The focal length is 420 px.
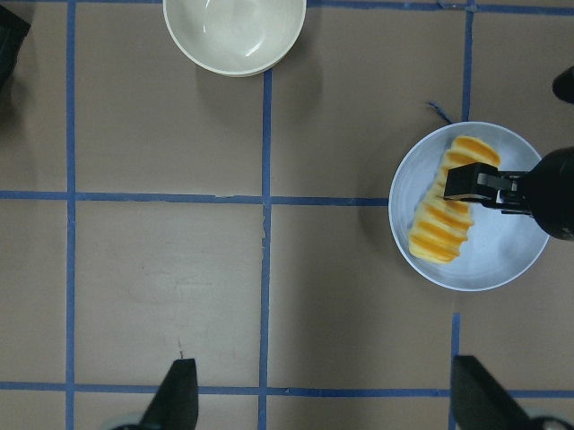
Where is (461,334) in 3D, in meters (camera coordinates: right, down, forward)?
(0.217, 0.149, 0.525)

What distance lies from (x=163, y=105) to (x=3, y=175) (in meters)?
0.215

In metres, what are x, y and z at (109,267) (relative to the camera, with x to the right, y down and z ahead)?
(-0.222, 0.063, 0.515)

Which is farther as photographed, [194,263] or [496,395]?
[194,263]

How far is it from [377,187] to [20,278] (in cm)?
45.6

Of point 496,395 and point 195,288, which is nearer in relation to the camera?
point 496,395

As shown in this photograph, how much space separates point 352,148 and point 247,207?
14.9cm

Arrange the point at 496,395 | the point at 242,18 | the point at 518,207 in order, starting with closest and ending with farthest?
the point at 496,395 < the point at 518,207 < the point at 242,18

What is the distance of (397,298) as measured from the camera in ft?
1.713

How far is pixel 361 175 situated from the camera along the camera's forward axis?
51.5cm

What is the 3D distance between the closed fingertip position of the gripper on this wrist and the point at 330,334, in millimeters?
375

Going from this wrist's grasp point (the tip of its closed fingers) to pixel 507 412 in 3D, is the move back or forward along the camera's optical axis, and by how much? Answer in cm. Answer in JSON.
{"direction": "back", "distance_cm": 5.0}

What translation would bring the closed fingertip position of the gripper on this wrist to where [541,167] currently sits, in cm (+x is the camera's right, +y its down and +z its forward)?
(18.7, -9.6, 16.8)

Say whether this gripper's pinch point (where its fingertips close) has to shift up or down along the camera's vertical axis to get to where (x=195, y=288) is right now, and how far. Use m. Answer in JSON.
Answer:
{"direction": "down", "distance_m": 0.031}

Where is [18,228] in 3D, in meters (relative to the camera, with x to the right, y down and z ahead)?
(-0.334, 0.015, 0.511)

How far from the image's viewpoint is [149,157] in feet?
1.675

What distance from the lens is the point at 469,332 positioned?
1.722 ft

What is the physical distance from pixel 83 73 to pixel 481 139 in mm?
487

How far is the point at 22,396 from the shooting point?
519mm

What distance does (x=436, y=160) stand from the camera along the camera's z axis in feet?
1.679

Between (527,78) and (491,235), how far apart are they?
0.199 meters

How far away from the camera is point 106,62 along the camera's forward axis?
50.5 centimetres

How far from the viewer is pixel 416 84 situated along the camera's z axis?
51.1cm

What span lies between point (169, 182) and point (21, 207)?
184 mm

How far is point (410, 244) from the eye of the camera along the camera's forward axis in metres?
0.493

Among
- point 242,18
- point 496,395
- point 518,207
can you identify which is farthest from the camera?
point 242,18
